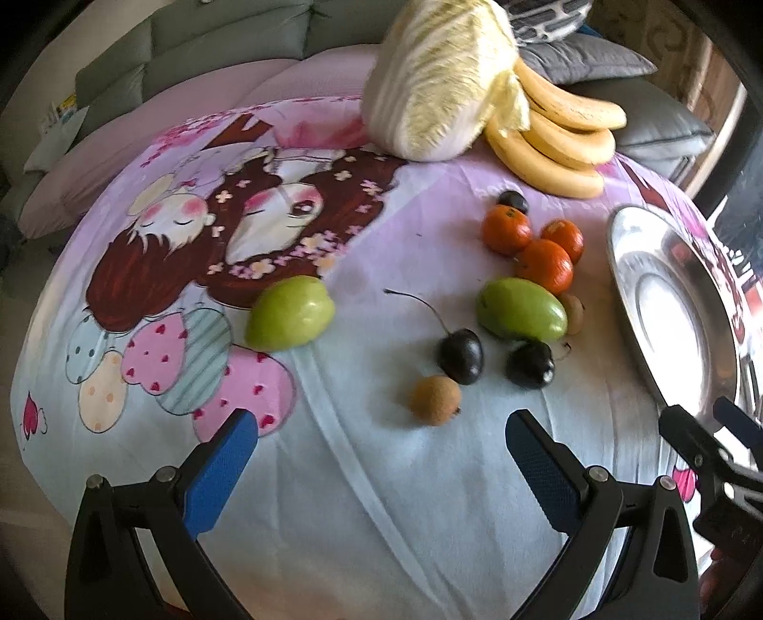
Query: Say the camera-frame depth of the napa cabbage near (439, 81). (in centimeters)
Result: The depth of the napa cabbage near (439, 81) is 15cm.
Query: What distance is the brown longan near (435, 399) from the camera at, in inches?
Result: Along the camera's viewing axis, the brown longan near (435, 399) is 5in out.
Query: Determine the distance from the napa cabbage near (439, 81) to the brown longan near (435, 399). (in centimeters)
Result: The segment joining the napa cabbage near (439, 81) and the brown longan near (435, 399) has a length of 21cm.
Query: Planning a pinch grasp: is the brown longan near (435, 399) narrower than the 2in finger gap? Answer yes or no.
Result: Yes.
